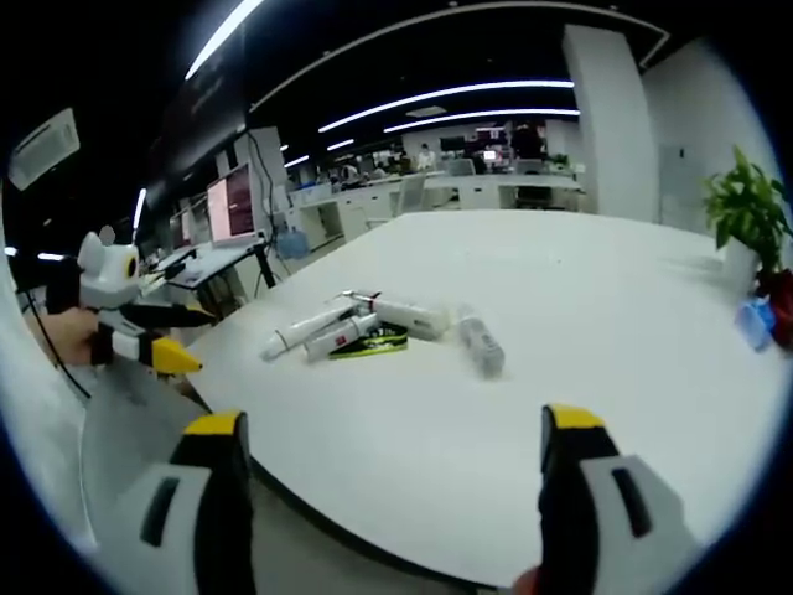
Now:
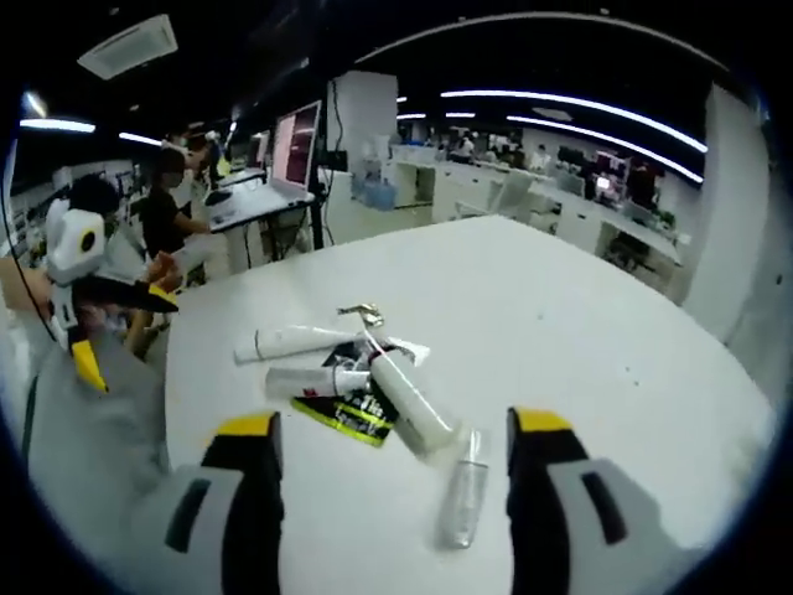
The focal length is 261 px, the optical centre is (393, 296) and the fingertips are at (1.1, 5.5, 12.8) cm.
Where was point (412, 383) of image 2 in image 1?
[402, 303]
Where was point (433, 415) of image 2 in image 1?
[427, 312]
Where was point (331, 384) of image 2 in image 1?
[354, 327]
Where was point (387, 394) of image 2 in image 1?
[391, 321]
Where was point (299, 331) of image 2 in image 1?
[307, 321]
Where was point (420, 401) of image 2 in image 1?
[416, 307]
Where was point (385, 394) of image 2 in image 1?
[390, 322]
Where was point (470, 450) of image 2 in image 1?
[463, 316]
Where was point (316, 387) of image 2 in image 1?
[344, 334]
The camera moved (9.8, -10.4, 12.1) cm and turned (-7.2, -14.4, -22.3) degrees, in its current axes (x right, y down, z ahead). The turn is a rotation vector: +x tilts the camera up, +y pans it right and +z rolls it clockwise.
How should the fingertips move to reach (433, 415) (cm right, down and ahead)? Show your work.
In image 1: (427, 312)
Lens distortion: too large to triangulate
Estimated depth ≈ 22.9 cm
Right of the camera ≈ 3.8 cm
Down from the camera ≈ 11.5 cm
Offset = (right, down, depth) − fingertips = (3.8, 11.5, 22.9) − (1.1, 5.5, 12.8) = (2.7, 6.0, 10.1) cm
Between the fingers? no
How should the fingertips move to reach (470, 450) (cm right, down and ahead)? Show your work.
In image 1: (463, 316)
Lens distortion: too large to triangulate
Estimated depth ≈ 20.3 cm
Right of the camera ≈ 7.1 cm
Down from the camera ≈ 14.3 cm
Offset = (right, down, depth) − fingertips = (7.1, 14.3, 20.3) − (1.1, 5.5, 12.8) = (6.0, 8.8, 7.5) cm
Between the fingers? no
